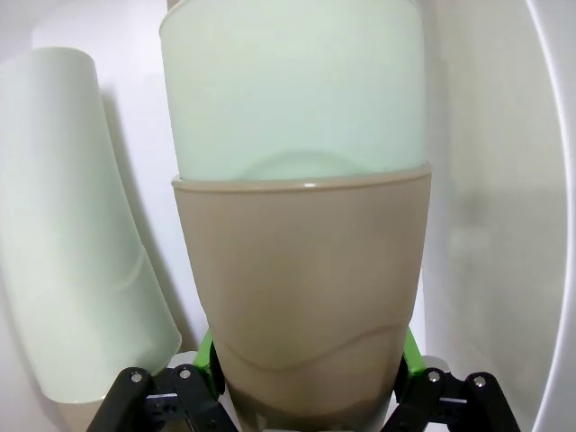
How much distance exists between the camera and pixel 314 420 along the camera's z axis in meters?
0.088

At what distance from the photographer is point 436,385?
0.274 ft
